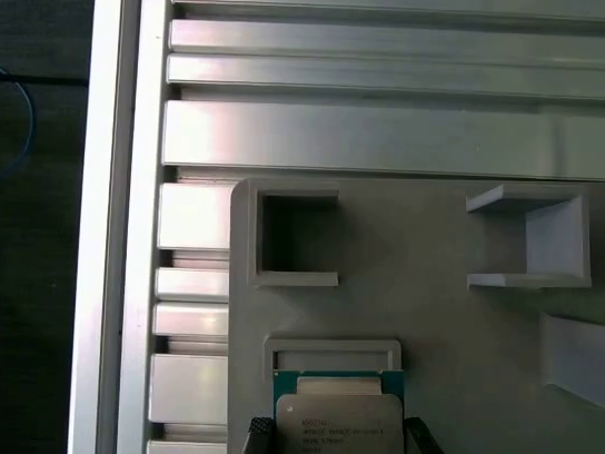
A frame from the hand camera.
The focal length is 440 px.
Which of these two is further from the camera: point x=127, y=88, point x=33, y=168? Point x=33, y=168
Which of these two is further from the camera: point x=573, y=205, point x=149, y=391? Point x=149, y=391
Which of these two is further from the camera: point x=58, y=198, point x=276, y=386? Point x=58, y=198
